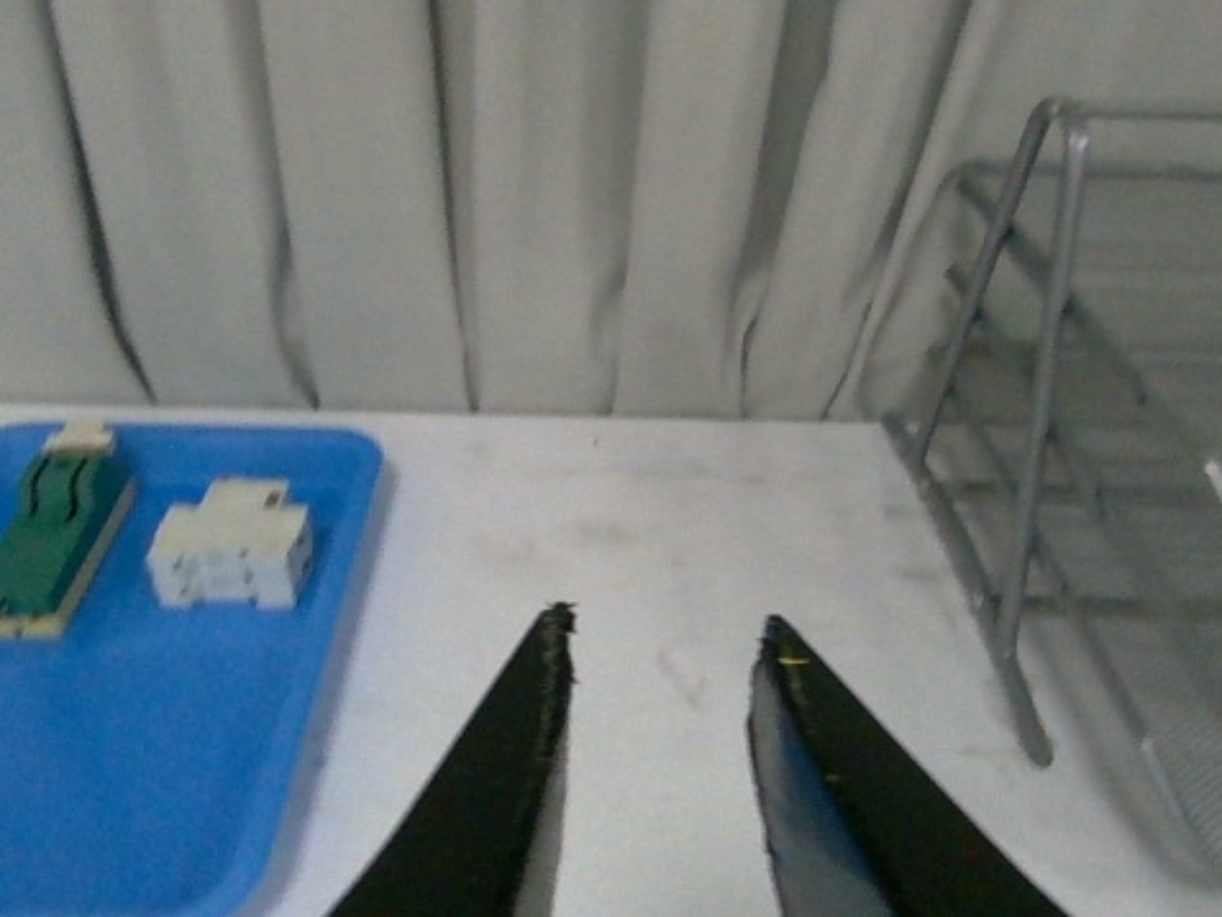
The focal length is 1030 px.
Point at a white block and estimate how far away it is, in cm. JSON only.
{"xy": [234, 544], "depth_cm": 52.7}
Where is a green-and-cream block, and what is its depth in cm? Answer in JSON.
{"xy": [47, 534], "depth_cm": 54.5}
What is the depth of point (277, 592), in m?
0.533
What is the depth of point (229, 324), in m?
0.643
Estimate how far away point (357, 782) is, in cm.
45.1
